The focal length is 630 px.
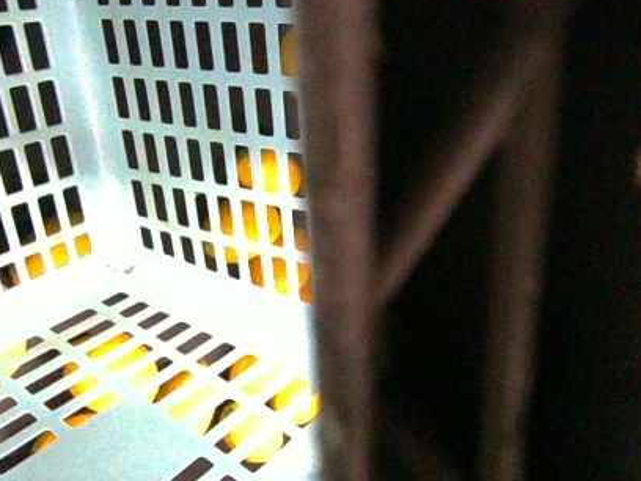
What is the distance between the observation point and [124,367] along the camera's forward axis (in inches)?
11.69

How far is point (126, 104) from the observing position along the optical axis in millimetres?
324

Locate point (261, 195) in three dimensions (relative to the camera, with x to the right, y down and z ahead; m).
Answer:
(-0.027, -0.021, 0.291)

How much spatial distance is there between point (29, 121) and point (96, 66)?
0.138 ft

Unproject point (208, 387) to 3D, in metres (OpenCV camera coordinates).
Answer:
(-0.055, 0.073, 0.317)

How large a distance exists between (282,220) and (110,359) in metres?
0.10

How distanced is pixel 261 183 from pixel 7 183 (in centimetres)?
12.6

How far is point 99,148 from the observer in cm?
33.8

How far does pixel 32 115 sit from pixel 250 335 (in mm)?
150

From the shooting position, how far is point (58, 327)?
13.08 inches

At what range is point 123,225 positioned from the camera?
13.87 inches

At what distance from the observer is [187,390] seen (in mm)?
282

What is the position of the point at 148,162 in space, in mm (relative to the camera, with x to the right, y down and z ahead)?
(-83, -38, 311)

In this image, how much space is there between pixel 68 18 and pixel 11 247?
0.12m

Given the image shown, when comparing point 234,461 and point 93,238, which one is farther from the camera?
point 93,238

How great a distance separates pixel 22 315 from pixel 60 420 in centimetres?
7.7

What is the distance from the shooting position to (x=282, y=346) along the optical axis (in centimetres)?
29.8

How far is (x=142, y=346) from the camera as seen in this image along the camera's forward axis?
0.31 meters

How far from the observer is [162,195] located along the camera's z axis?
1.094 ft
